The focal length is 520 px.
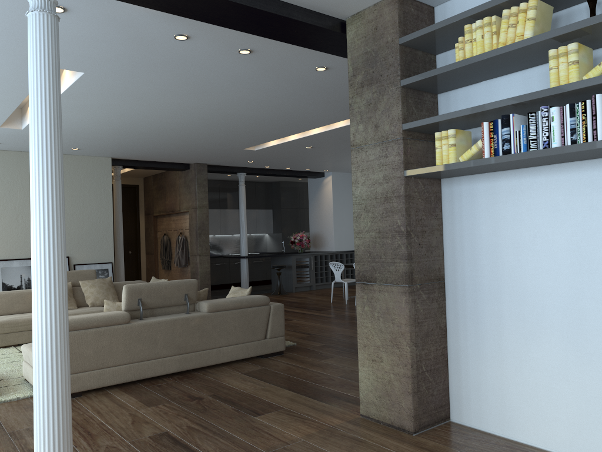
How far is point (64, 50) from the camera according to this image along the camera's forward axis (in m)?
4.42

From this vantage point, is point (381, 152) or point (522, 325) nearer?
point (522, 325)

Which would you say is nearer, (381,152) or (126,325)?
(381,152)

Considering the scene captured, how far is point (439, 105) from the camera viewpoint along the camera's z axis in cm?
378

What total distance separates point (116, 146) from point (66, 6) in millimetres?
5501

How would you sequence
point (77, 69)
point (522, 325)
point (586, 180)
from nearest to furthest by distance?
point (586, 180), point (522, 325), point (77, 69)

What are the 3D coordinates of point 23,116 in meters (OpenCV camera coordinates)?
(-3.86, -1.53, 7.26)

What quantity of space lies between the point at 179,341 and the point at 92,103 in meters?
3.01

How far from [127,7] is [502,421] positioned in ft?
12.4

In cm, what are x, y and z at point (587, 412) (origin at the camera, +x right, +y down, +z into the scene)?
(165, 108, 301)

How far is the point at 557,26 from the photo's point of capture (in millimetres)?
3107

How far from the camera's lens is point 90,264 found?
9.68 metres

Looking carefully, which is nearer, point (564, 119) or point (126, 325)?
point (564, 119)

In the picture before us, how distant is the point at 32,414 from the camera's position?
420cm

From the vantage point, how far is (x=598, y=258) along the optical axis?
2.95m

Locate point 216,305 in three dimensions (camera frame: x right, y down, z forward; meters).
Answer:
(-0.90, 0.83, 5.50)

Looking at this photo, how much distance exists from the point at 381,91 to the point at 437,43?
1.59ft

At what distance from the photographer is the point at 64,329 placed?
2.79 meters

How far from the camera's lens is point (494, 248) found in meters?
3.46

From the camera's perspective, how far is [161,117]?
6.92 meters

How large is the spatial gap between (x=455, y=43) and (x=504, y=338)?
6.60ft

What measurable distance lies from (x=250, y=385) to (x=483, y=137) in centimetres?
305

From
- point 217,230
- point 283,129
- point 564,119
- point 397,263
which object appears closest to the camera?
point 564,119
